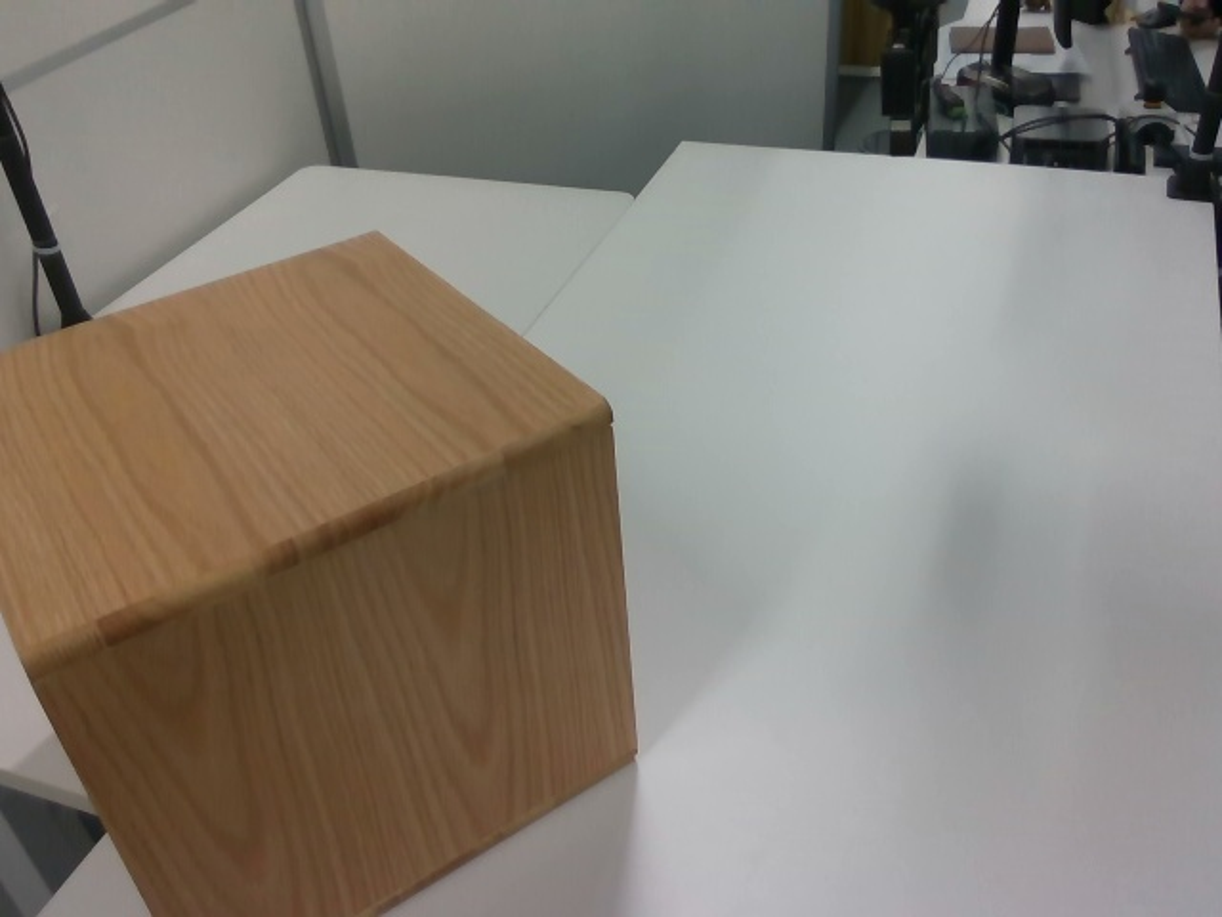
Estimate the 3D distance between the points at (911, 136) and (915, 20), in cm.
9.7
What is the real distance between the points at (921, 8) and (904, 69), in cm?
5.0
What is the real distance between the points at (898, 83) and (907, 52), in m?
0.026
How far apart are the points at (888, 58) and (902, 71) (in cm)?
1.6
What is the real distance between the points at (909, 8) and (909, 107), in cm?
7.6
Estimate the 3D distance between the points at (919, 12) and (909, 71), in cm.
4.8
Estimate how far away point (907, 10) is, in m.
0.935
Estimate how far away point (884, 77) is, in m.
0.944
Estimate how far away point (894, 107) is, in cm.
96.3
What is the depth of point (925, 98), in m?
1.044
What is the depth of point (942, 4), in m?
0.935
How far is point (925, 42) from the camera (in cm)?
96.1
